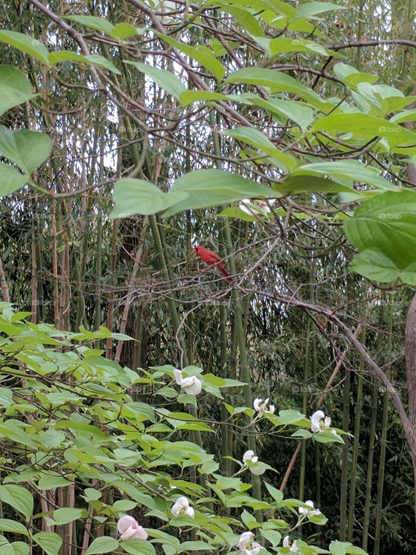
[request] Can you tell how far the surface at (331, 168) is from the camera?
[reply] 1.57 m
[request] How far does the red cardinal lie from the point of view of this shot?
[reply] 3.63 m
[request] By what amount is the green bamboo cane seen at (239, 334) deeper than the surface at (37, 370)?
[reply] 1.82 m
